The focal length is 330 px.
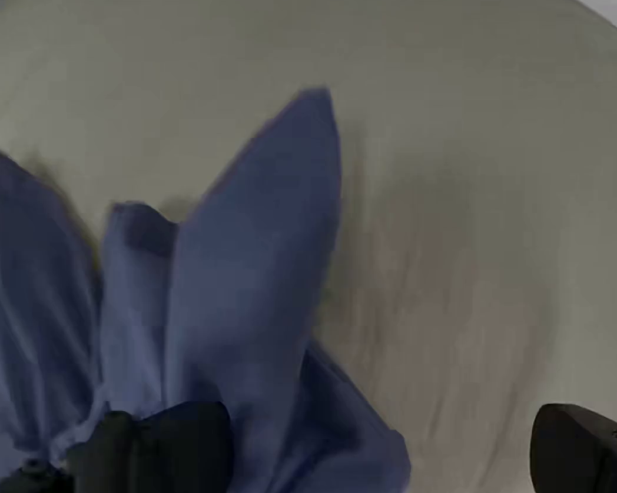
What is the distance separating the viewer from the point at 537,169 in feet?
0.569

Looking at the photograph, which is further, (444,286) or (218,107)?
(218,107)

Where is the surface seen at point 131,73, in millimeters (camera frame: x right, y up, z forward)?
(-136, 123, 208)

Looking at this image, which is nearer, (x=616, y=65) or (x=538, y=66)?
(x=538, y=66)

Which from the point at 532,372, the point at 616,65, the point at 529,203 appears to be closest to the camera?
the point at 532,372

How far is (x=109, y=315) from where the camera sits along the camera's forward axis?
185 millimetres

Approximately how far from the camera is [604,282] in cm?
14.2

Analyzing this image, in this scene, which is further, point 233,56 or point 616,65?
point 616,65

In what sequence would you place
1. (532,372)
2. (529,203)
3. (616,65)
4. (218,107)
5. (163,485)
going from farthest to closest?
(616,65) > (218,107) > (529,203) > (532,372) > (163,485)

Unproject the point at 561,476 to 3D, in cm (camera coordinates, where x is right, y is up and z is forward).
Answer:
(8.6, -8.6, 7.7)

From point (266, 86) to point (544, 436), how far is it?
0.239 metres

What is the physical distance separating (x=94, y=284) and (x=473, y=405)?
0.190m

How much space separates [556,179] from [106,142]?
28.6cm

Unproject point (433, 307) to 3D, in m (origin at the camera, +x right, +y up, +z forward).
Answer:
(0.056, -0.028, 0.143)

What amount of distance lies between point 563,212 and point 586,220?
19 mm

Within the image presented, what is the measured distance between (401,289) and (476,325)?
0.040 metres

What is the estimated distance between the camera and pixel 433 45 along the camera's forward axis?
0.221 metres

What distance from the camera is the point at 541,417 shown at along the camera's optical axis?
0.349ft

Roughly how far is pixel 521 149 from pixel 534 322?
115 millimetres

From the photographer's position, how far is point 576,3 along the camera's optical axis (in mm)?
312

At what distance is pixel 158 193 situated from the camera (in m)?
0.168

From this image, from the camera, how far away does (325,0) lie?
0.797 ft

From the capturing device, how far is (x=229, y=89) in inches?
7.74
